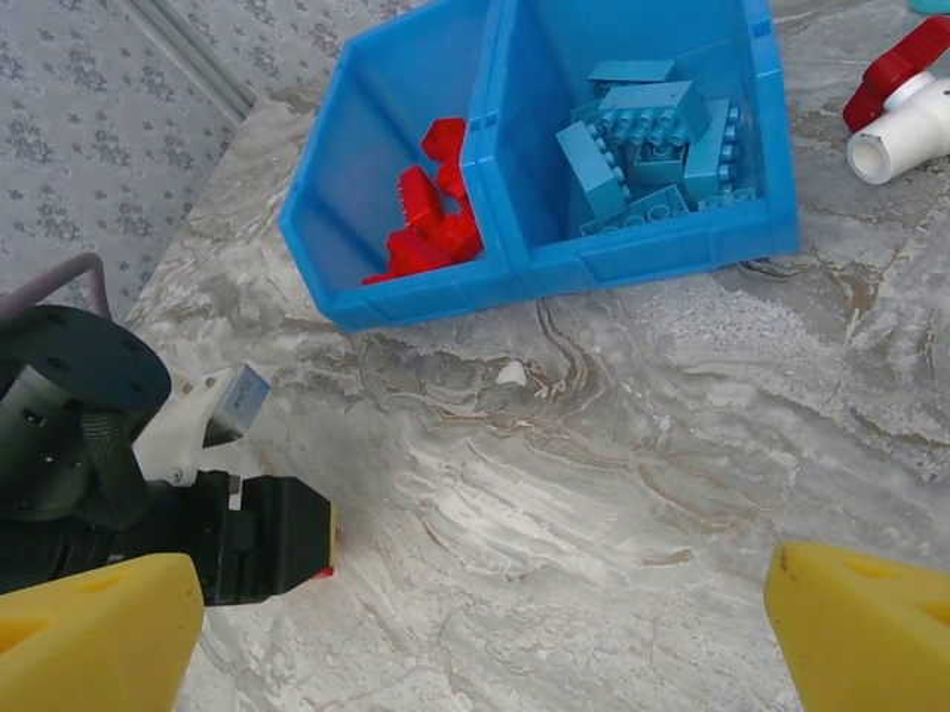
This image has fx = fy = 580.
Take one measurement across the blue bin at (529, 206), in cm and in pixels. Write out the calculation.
Physical size ~ 16.3 cm
Edge pixels: (463, 154), (786, 122)
Size in the image = sqrt((786 - 463)**2 + (154 - 122)**2) = 325 px
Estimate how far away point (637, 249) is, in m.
0.32
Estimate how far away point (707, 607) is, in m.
0.27
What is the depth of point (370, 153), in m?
0.48
